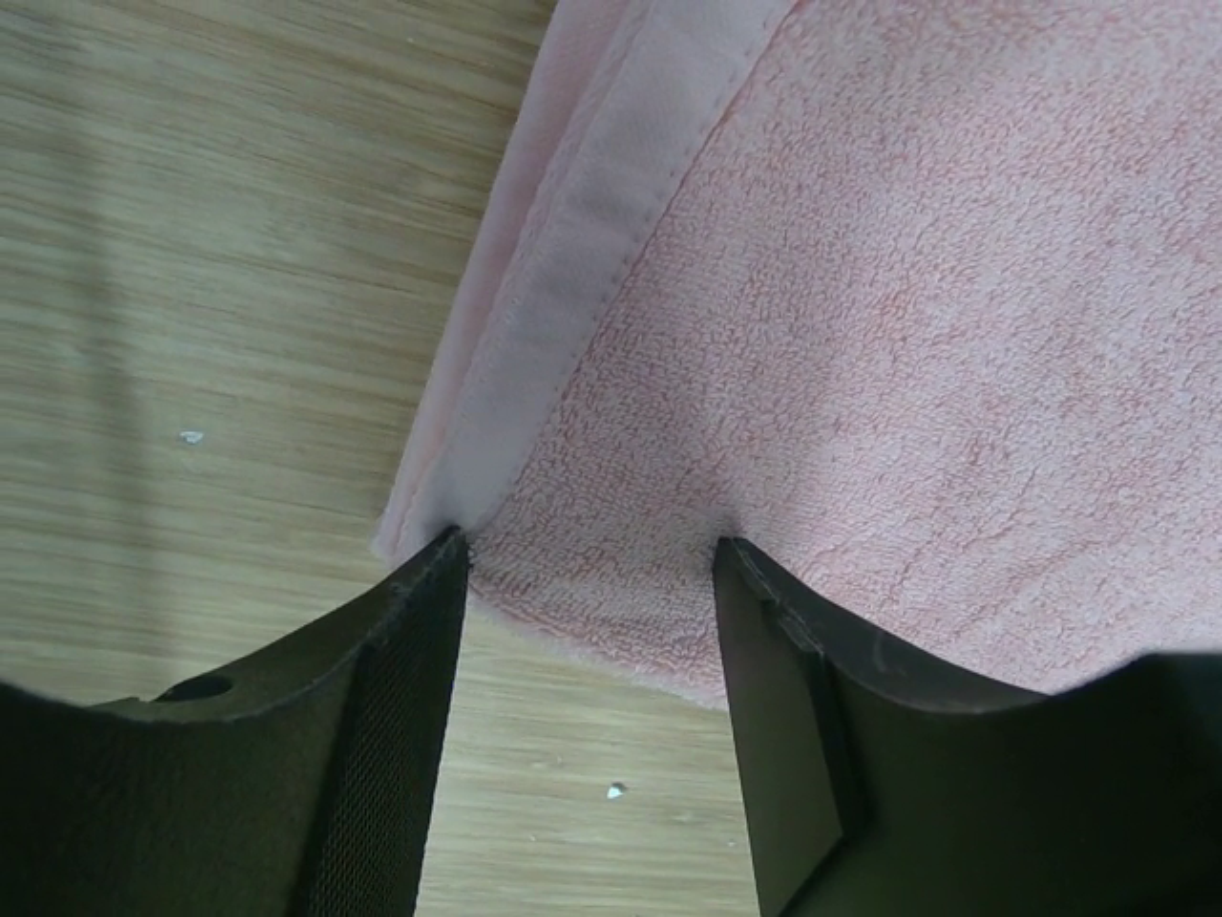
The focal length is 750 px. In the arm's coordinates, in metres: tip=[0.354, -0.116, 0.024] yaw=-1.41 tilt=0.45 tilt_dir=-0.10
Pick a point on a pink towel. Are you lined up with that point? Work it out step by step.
Pink towel: pixel (842, 281)
Going straight down, the gripper lands at: (592, 539)
Error right in the picture ~ 0.046 m
Error up in the picture ~ 0.052 m
Picture right, in the arm's axes = (cos(yaw), sin(yaw)) = (cos(-1.41), sin(-1.41)) = (0.160, -0.987)
Picture up, in the arm's axes = (-sin(yaw), cos(yaw)) = (0.987, 0.160)
Move = error right * picture right + error up * picture up = 0.046 * (0.160, -0.987) + 0.052 * (0.987, 0.160) = (0.059, -0.037) m
Target = tip + move = (0.354, -0.116) + (0.059, -0.037) = (0.413, -0.153) m
Distance to move = sqrt(0.059**2 + (-0.037)**2) = 0.070 m
Lined up (within 0.02 m)? 0.070 >= 0.02, so no
